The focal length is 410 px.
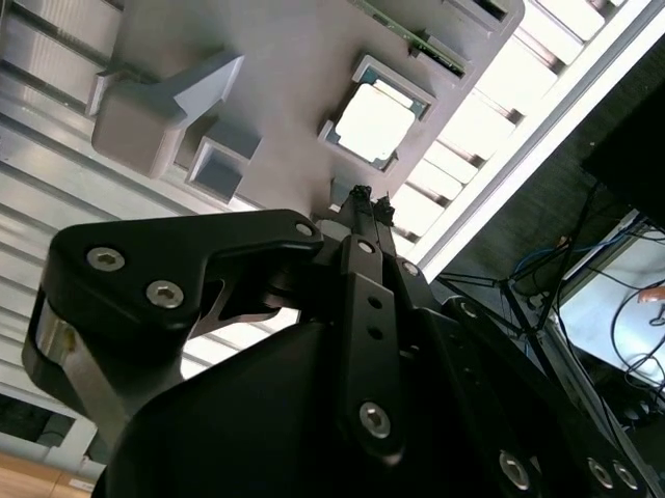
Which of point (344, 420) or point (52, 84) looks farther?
point (52, 84)

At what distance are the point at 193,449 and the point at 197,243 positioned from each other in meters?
0.046

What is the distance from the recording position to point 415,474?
63 millimetres

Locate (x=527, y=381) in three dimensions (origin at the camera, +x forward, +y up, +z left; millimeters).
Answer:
(97, -32, -47)

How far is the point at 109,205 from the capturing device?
33.8 centimetres

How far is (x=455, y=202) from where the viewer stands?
0.330m

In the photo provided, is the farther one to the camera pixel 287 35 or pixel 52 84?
pixel 52 84

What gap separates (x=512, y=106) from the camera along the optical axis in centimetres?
28.9

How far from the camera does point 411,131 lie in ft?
0.958

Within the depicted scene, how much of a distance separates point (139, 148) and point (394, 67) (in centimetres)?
18.0

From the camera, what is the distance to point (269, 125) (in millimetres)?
293

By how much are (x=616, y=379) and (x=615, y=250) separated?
27.06 inches

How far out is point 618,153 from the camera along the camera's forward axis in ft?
3.583

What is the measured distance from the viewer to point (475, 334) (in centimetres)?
10.9

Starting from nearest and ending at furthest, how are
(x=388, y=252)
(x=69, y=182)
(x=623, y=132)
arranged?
(x=388, y=252)
(x=69, y=182)
(x=623, y=132)

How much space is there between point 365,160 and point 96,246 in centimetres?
23.5

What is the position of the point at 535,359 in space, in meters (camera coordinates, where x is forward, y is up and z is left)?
(1.044, -0.287, -0.522)

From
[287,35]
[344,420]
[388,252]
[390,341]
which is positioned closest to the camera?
[344,420]

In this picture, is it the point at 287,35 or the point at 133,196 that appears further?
the point at 133,196

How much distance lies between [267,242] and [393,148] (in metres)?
0.203

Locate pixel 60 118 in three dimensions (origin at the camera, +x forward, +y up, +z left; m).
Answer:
(0.300, 0.095, 0.199)

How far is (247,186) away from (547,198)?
1197 mm

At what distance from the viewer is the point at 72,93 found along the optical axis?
29.0cm
